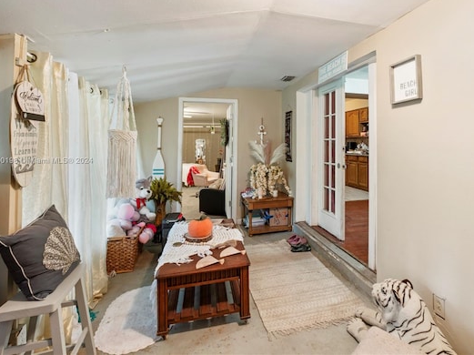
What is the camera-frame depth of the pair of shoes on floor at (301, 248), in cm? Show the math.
Edges: (290, 249), (311, 247)
True size across the view ≈ 25.2 cm
Apparent size = √((311 - 290)² + (249 - 247)²) = 21 px
Focal length ≈ 240 px
Distance from the camera = focal length × true size / apparent size = 240 × 25.2 / 21 = 288.0 cm
